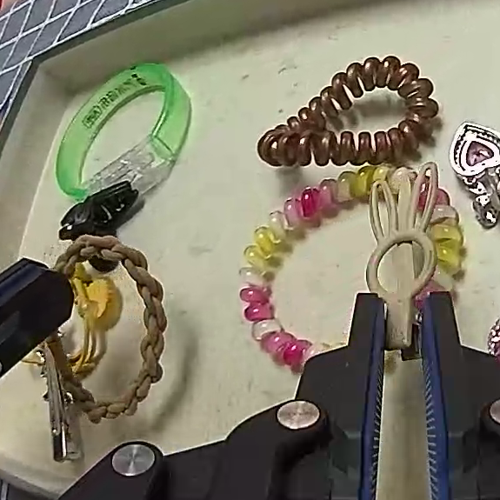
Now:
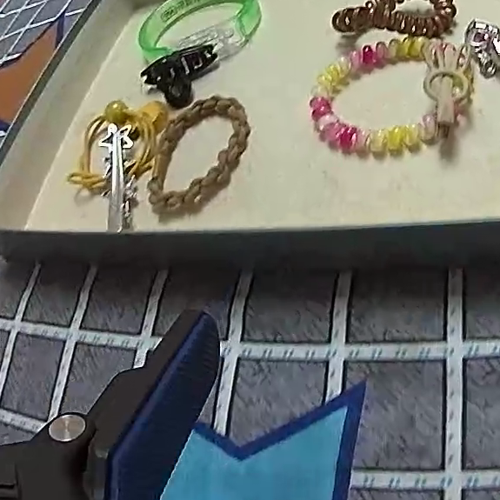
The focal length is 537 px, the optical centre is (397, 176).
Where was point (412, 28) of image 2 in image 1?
[372, 145]
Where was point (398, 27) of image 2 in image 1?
[350, 149]
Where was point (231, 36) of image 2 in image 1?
[153, 161]
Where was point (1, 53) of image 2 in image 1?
out of view
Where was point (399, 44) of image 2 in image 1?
[352, 180]
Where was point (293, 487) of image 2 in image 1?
out of view
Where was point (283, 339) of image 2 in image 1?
out of view
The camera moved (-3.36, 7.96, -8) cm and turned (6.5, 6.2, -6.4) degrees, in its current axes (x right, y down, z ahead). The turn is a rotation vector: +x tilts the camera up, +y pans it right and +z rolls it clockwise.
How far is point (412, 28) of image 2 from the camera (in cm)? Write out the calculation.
Same point in image 1: (372, 145)
Lens distortion: small
Without the rotation = (372, 145) rotated by (-6.5, -6.2, 6.4) degrees = (314, 200)
Parallax in y = 200 − 28 = 172 px
Pixels from centre = 200 − 176 = 24 px
Depth = (focal length × move down − pixels from centre × move ahead) / parallax = (537 × 7.96 − 24 × (-8)) / 172 = (4274.52 − (-192)) / 172 = 4466.52 / 172 = 26.0 cm
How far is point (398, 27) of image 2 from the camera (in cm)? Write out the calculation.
Same point in image 1: (350, 149)
Lens distortion: small
Without the rotation = (350, 149) rotated by (-6.5, -6.2, 6.4) degrees = (291, 202)
Parallax in y = 202 − 27 = 175 px
Pixels from centre = 202 − 176 = 26 px
Depth = (focal length × move down − pixels from centre × move ahead) / parallax = (537 × 7.96 − 26 × (-8)) / 175 = (4274.52 − (-208)) / 175 = 4482.52 / 175 = 25.6 cm
